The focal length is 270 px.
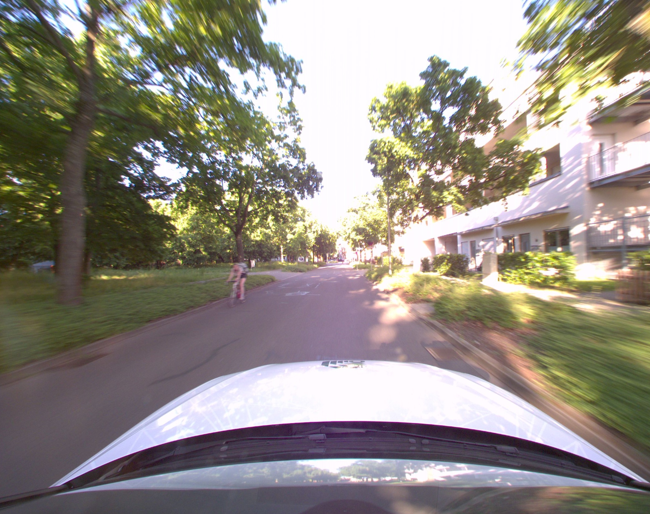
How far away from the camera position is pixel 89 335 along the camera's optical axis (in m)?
5.61

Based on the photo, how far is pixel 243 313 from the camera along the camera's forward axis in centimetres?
852

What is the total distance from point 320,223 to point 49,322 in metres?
47.1

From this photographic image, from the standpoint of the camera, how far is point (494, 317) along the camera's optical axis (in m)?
4.99

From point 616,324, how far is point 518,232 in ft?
52.4

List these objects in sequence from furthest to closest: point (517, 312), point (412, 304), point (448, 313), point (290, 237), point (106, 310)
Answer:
point (290, 237)
point (412, 304)
point (106, 310)
point (448, 313)
point (517, 312)

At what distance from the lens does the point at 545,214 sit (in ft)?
42.8

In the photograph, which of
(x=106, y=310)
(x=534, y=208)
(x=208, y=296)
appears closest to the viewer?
(x=106, y=310)

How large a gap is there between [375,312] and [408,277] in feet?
18.5

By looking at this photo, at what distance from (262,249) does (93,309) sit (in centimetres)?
3031

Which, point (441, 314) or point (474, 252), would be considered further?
point (474, 252)

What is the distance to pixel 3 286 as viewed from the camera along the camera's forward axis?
43.6 ft

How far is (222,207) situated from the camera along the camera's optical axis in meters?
17.3

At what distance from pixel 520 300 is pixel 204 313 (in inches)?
354

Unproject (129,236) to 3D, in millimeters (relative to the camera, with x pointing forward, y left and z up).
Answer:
(15156, 10584, 1105)

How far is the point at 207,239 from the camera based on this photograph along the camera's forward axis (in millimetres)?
39356

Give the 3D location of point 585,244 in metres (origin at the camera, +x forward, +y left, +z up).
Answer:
(11.55, -12.02, 0.57)

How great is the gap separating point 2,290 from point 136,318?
9.79 metres

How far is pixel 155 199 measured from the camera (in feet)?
57.4

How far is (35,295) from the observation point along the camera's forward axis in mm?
10487

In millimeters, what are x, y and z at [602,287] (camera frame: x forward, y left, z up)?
(8741, -9743, -1040)

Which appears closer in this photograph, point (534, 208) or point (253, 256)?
point (534, 208)

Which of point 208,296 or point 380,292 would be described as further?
point 380,292
